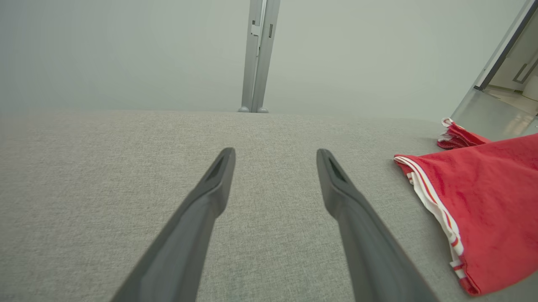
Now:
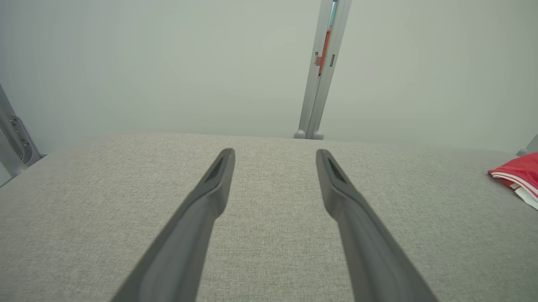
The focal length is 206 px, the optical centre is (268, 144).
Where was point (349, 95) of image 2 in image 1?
[290, 68]
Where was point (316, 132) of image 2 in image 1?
[260, 108]
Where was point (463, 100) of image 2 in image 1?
[395, 73]
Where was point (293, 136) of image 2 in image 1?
[237, 110]
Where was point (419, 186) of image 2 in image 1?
[342, 149]
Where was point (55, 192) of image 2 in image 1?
out of view
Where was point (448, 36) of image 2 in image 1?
[381, 9]
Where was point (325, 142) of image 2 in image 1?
[258, 113]
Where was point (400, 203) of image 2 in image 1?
hidden
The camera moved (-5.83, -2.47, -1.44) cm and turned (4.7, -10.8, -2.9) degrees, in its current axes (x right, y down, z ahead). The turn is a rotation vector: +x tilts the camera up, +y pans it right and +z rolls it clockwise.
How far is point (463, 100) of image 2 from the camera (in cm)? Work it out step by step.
Same point in image 1: (395, 73)
Lens distortion: too large to triangulate
Estimated depth ≈ 70.0 cm
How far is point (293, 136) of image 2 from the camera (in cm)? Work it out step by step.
Same point in image 1: (237, 110)
Lens distortion: small
Without the rotation = (237, 110) rotated by (-4.7, 10.8, 2.9) degrees = (277, 127)
Shift in x = 277 − 293 = -16 px
Pixels from centre = 277 − 268 = 9 px
Depth = (focal length × move right − pixels from centre × move ahead) ÷ shift = (206 × (-5.83) − 9 × (-1.44)) ÷ (-16) = (-1200.98 − (-12.96)) ÷ (-16) = -1188.02 ÷ (-16) = 74.3 cm
